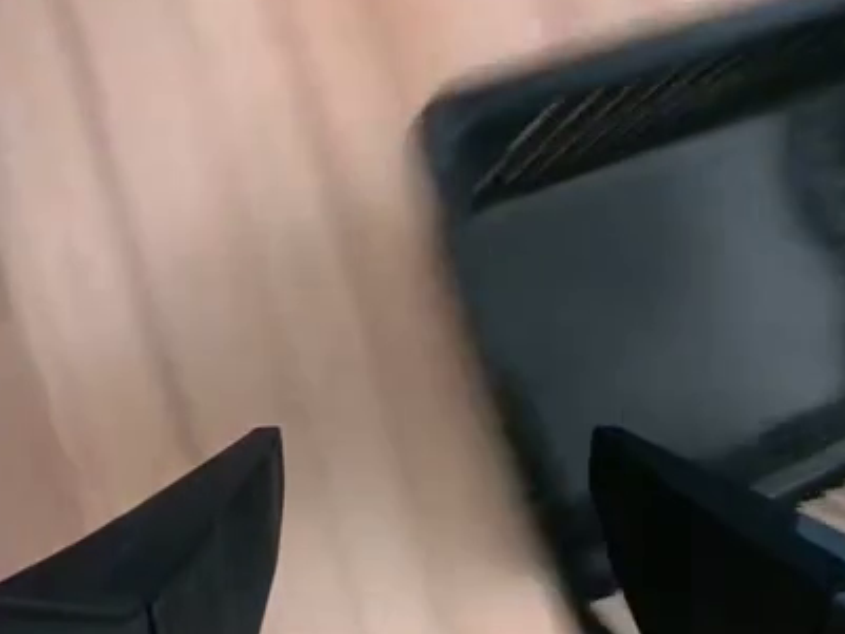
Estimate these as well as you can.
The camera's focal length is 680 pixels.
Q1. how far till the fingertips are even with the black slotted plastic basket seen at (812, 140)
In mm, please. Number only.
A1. 66

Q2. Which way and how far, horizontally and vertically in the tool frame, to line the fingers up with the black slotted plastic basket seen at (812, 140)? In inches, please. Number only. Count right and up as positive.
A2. [3.5, 1.7]

